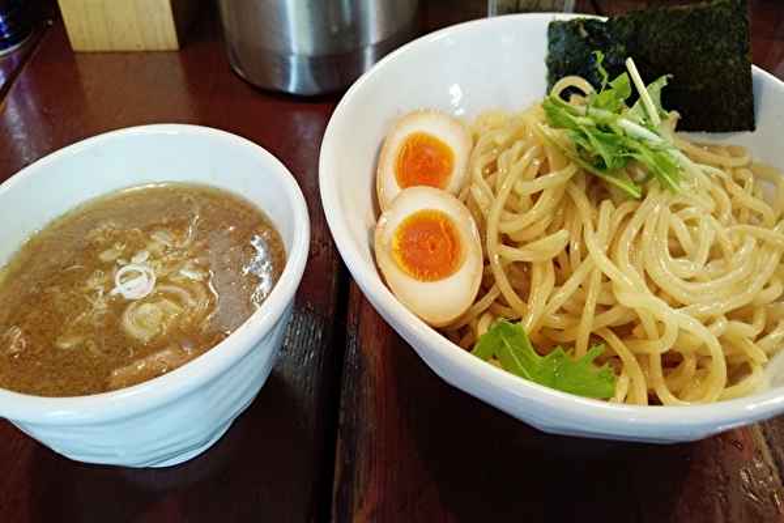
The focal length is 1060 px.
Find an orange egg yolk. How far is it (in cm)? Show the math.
Pixel: (427, 246)
Edges: (416, 212), (439, 279)
Size in pixels = sqrt((439 - 416)^2 + (279 - 212)^2) = 71 px
Real size: about 2.8 cm
Distance from the camera = focal length * real size / size in pixels = 1060 * 2.8 / 71 = 41.8 cm
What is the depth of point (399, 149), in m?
0.45
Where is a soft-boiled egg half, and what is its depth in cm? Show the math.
Pixel: (430, 254)
Edges: (412, 187), (448, 322)
Size in pixels = sqrt((448 - 412)^2 + (322 - 187)^2) = 140 px
Real size: about 5.4 cm
Distance from the camera = focal length * real size / size in pixels = 1060 * 5.4 / 140 = 40.9 cm
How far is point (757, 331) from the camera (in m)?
0.41
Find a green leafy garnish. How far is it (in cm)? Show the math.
Pixel: (548, 365)
Edges: (480, 339), (614, 387)
Size in pixels = sqrt((614 - 480)^2 + (387 - 339)^2) = 142 px
Real size: about 5.0 cm
Distance from the camera = focal length * real size / size in pixels = 1060 * 5.0 / 142 = 37.3 cm
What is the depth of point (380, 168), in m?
0.44
